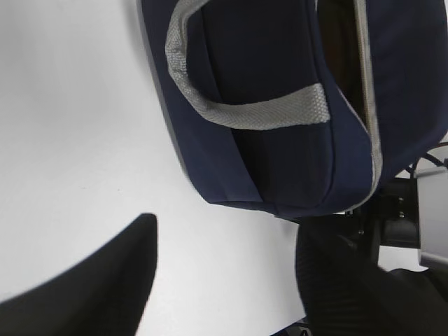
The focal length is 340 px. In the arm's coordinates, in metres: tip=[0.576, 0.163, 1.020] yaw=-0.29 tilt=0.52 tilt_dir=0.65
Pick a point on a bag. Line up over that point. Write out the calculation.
Bag: pixel (280, 140)
Where the gripper would land: (149, 197)
Offset right in the picture ≈ 0.052 m
Offset up in the picture ≈ 0.045 m
Picture right, in the arm's axes = (cos(yaw), sin(yaw)) = (cos(-0.29), sin(-0.29)) = (0.958, -0.286)
Picture up, in the arm's axes = (-sin(yaw), cos(yaw)) = (0.286, 0.958)
Move = offset right * picture right + offset up * picture up = 0.052 * (0.958, -0.286) + 0.045 * (0.286, 0.958) = (0.063, 0.028) m
New position = tip + move = (0.576, 0.163) + (0.063, 0.028) = (0.639, 0.191) m
Distance to move = sqrt(0.063^2 + 0.028^2) = 0.069 m
Lined up before moving (within 0.02 m)? 0.069 >= 0.02, so no
